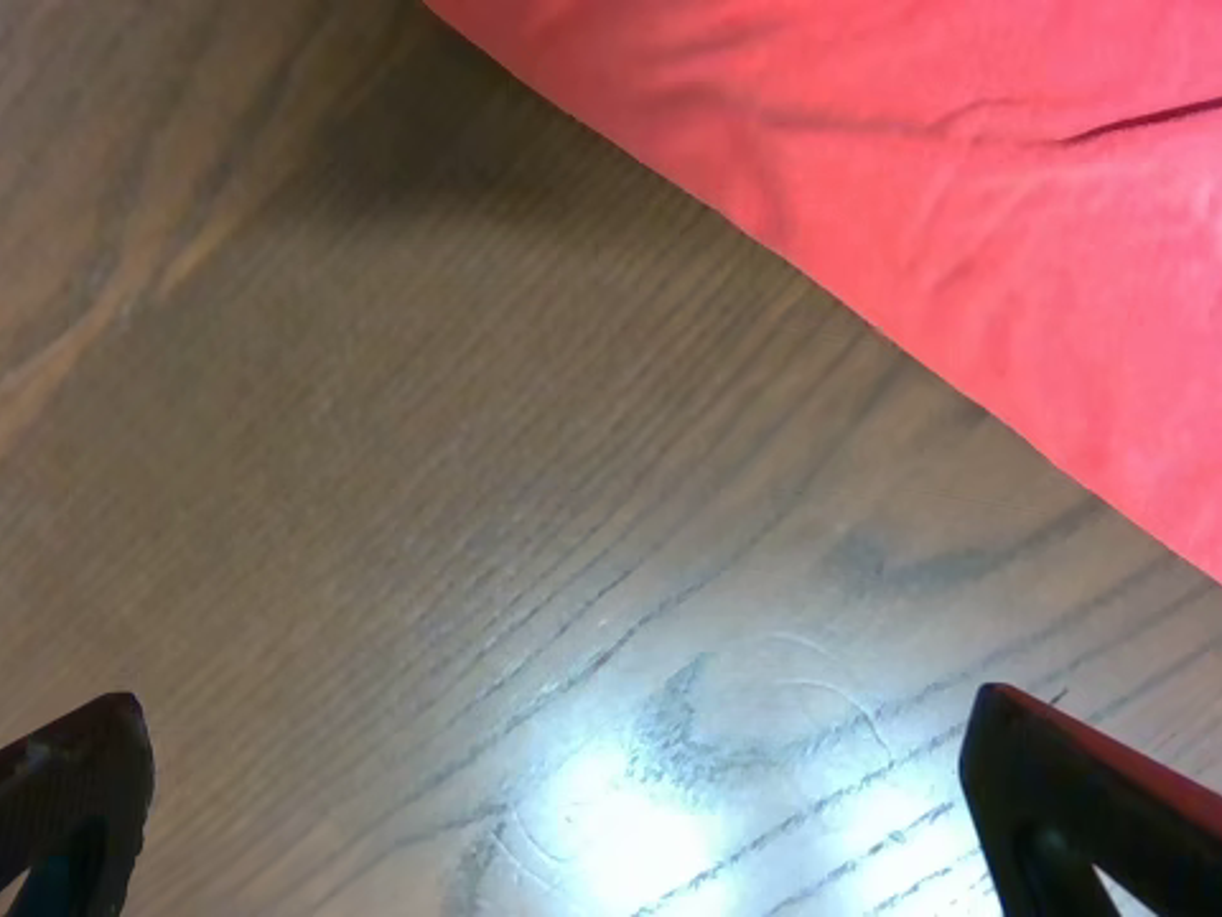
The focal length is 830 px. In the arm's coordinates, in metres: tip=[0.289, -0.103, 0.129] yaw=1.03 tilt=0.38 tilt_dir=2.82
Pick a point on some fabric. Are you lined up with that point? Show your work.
Fabric: pixel (1057, 177)
Spot straight below the gripper: (595, 550)
Offset right in the image ~ 0.118 m
Offset up in the image ~ 0.100 m
Image right, in the arm's axes = (cos(yaw), sin(yaw)) = (cos(1.03), sin(1.03)) = (0.515, 0.857)
Image up, in the arm's axes = (-sin(yaw), cos(yaw)) = (-0.857, 0.515)
Move = offset right * image right + offset up * image up = 0.118 * (0.515, 0.857) + 0.100 * (-0.857, 0.515) = (-0.025, 0.153) m
New position = tip + move = (0.289, -0.103) + (-0.025, 0.153) = (0.264, 0.050) m
Length of the move = sqrt((-0.025)**2 + 0.153**2) = 0.155 m
Lined up (within 0.02 m)? 0.155 >= 0.02, so no
